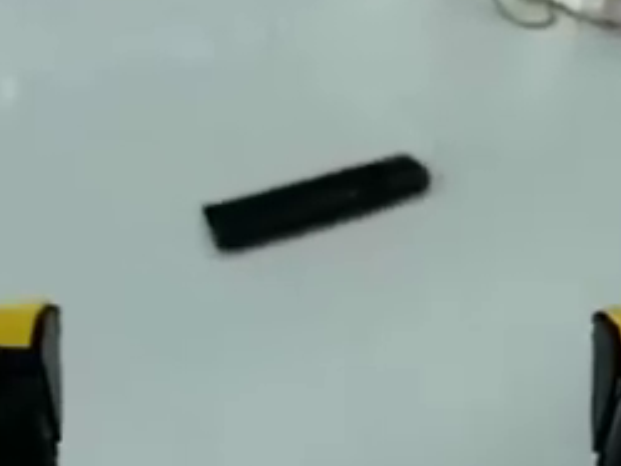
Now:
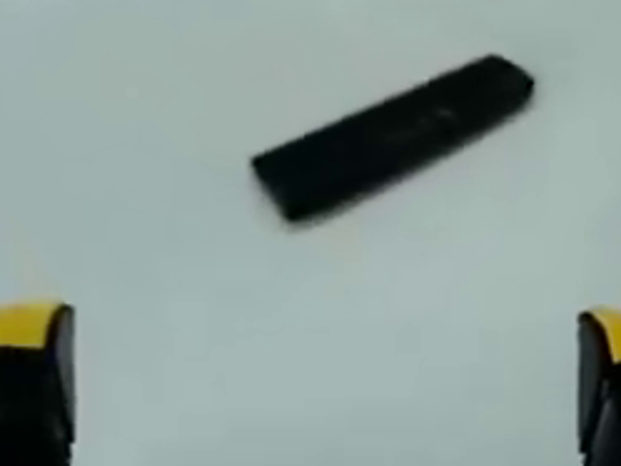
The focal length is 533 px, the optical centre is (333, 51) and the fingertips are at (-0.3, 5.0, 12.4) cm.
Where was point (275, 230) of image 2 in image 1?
[212, 258]
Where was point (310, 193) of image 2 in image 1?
[243, 236]
